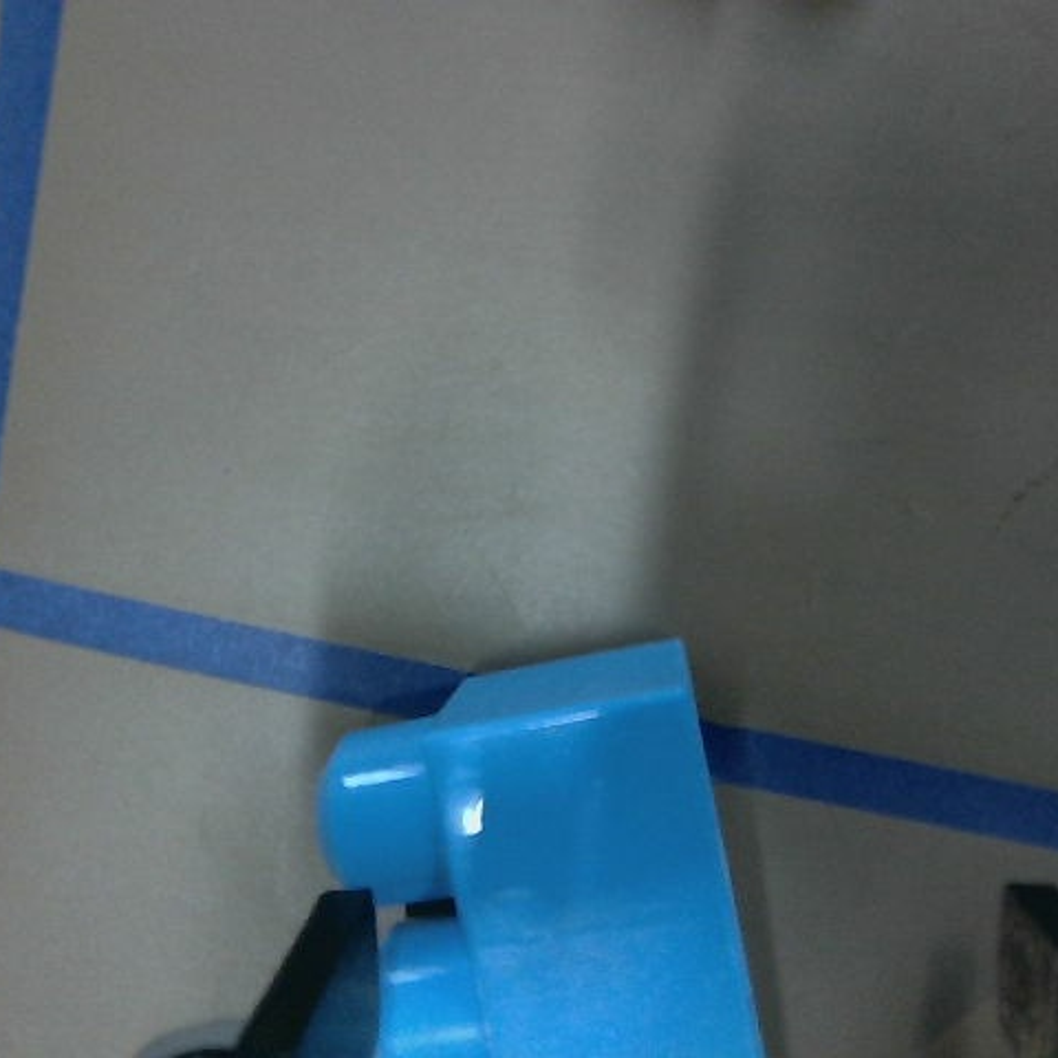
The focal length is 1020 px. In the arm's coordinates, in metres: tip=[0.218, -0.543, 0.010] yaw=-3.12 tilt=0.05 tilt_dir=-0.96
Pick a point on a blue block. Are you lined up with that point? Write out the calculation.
Blue block: at (547, 803)
Spot straight below the gripper: (693, 899)
Error right in the picture ≈ -0.019 m
Error up in the picture ≈ 0.024 m
Picture right, in the arm's axes = (cos(yaw), sin(yaw)) = (cos(-3.12), sin(-3.12)) = (-1.000, -0.022)
Picture up, in the arm's axes = (-sin(yaw), cos(yaw)) = (0.022, -1.000)
Move = error right × picture right + error up × picture up = -0.019 × (-1.000, -0.022) + 0.024 × (0.022, -1.000) = (0.020, -0.024) m
Goal = tip + move = (0.218, -0.543) + (0.020, -0.024) = (0.238, -0.567) m
Distance to move = √(0.020² + (-0.024)²) = 0.031 m
Lined up (within 0.02 m)? 0.031 ≥ 0.02, so no
